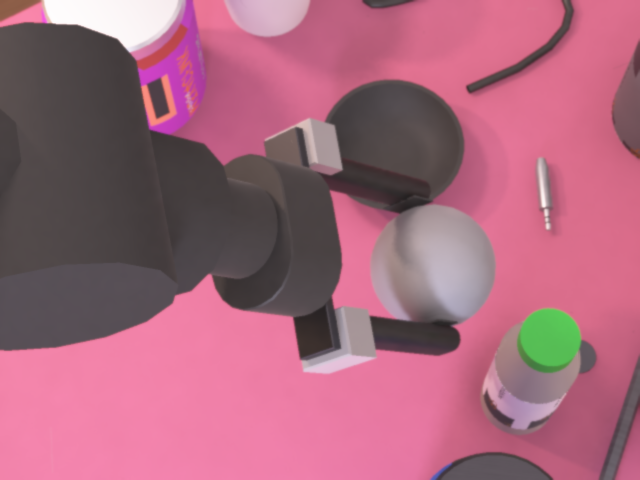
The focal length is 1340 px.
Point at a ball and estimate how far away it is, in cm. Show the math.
Position in the image: (433, 265)
Edge pixels: (371, 255), (494, 272)
Size in the image = √((494 − 371)² + (272 − 255)²) = 124 px
Actual size ≈ 6.5 cm
Distance from the camera = focal length × actual size ÷ size in the image = 1340 × 6.5 ÷ 124 = 70.2 cm
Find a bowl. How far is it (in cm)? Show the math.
Position in the image: (399, 132)
Edge pixels: (338, 101), (462, 159)
Size in the image = √((462 − 338)² + (159 − 101)²) = 137 px
Actual size ≈ 8.4 cm
Distance from the camera = focal length × actual size ÷ size in the image = 1340 × 8.4 ÷ 137 = 82.2 cm
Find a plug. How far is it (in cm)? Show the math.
Position in the image: (544, 190)
Edge pixels: (540, 158), (548, 230)
Size in the image = √((548 − 540)² + (230 − 158)²) = 72 px
Actual size ≈ 4.7 cm
Distance from the camera = focal length × actual size ÷ size in the image = 1340 × 4.7 ÷ 72 = 87.5 cm
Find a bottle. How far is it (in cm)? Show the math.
Position in the image: (532, 371)
Edge pixels: (498, 348), (565, 393)
Size in the image = √((565 − 498)² + (393 − 348)²) = 81 px
Actual size ≈ 4.1 cm
Distance from the camera = focal length × actual size ÷ size in the image = 1340 × 4.1 ÷ 81 = 67.8 cm
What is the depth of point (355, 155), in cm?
83.5
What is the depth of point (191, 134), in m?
0.846
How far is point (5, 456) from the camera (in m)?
0.774
